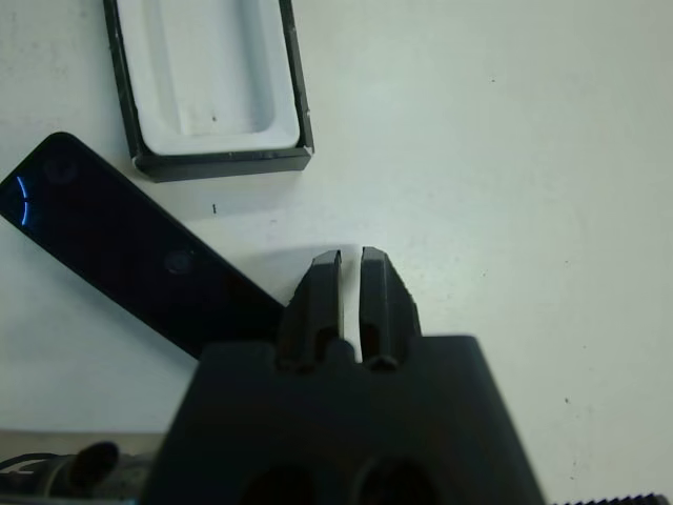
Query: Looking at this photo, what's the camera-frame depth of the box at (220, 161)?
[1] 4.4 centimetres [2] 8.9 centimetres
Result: 2
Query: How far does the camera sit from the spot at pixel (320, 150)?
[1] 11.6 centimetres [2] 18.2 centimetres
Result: 1
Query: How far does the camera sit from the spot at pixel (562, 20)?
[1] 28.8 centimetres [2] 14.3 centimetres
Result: 2
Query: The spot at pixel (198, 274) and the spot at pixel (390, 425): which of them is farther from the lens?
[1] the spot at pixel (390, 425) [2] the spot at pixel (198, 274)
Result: 2
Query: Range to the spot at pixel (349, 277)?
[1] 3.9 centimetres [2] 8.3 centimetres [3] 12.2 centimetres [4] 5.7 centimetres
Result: 3
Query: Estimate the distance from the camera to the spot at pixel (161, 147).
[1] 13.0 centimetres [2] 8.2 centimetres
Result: 2
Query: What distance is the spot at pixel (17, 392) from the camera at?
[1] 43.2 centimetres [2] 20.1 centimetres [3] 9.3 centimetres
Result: 3
